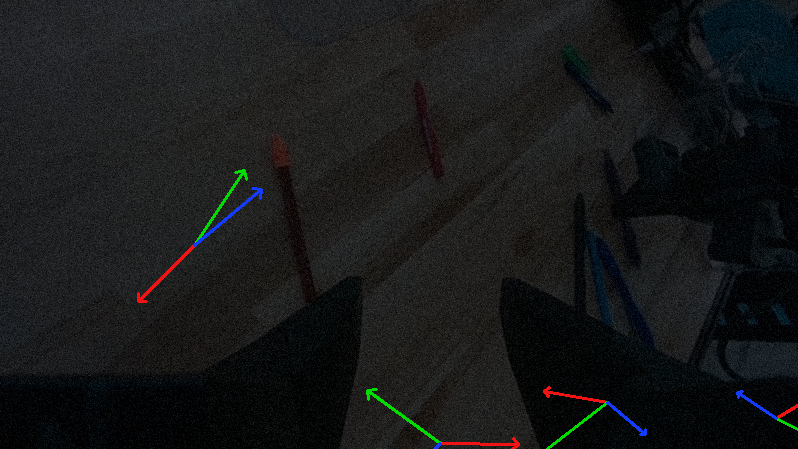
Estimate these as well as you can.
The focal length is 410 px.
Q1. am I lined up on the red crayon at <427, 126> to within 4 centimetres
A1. Yes

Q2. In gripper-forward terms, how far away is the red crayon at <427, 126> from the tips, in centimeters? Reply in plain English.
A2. 25.7 centimetres along the approach axis.

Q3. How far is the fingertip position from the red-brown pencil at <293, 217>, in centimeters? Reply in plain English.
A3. It measures 18.7 centimetres.

